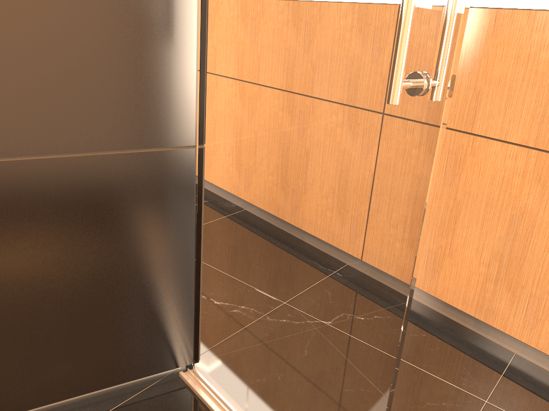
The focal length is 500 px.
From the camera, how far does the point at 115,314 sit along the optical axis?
1710mm

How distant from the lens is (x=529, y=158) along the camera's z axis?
2.01 m

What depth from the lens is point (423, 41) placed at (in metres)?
0.94

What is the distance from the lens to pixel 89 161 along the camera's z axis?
4.88 feet

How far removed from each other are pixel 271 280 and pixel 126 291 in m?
0.56

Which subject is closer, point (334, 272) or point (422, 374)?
point (334, 272)

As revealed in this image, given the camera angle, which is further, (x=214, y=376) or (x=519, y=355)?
(x=519, y=355)

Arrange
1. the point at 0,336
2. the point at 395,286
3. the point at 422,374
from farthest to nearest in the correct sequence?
the point at 422,374 → the point at 0,336 → the point at 395,286

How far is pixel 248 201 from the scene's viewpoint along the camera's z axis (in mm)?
1466

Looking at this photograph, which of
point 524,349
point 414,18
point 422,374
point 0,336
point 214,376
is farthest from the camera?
point 524,349

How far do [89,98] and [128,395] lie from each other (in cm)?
110

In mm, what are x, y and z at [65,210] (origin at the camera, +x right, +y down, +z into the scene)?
(-633, 15, 1504)

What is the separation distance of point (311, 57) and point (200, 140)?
1.87 ft

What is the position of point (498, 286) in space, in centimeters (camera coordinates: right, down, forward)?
(100, 36, 221)

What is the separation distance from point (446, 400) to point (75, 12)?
1865mm

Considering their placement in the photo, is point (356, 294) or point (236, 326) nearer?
point (356, 294)

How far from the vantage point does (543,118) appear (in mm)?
1939

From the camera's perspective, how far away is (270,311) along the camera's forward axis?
1482mm

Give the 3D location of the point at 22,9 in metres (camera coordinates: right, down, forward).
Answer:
(-0.65, -0.50, 1.27)

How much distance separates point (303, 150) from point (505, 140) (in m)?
1.22

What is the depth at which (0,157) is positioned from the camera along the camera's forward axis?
1.37 meters

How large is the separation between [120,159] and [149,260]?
377 mm

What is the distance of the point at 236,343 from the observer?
166 centimetres
